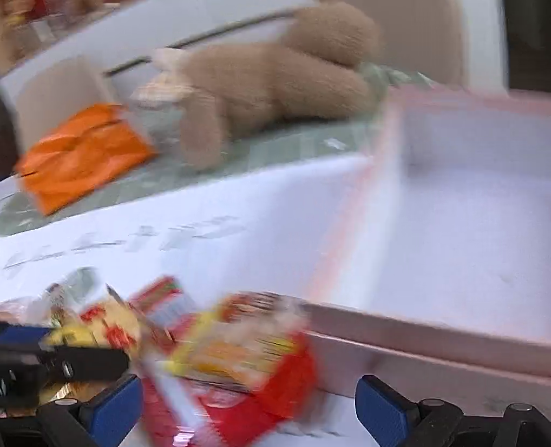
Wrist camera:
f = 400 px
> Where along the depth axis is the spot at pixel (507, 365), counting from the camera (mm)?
The spot at pixel (507, 365) sits about 106 millimeters away.
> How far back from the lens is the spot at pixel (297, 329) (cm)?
Around 18 centimeters.
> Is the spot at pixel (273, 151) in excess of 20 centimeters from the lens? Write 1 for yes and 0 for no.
1
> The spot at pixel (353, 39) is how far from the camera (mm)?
That's 353 millimeters.
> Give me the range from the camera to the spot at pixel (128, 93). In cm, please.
Looks like 119 centimeters.
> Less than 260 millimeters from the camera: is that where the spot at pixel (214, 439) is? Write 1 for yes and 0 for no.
1
